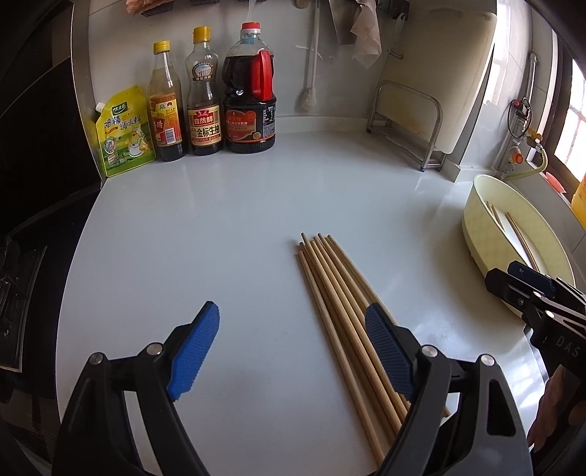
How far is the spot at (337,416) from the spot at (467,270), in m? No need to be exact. 0.25 metres
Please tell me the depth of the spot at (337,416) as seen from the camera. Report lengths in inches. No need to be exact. 5 inches
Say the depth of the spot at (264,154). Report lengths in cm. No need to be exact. 40 centimetres
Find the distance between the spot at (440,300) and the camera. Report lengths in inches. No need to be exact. 8 inches
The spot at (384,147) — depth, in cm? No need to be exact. 48 centimetres
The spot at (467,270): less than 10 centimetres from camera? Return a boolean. false
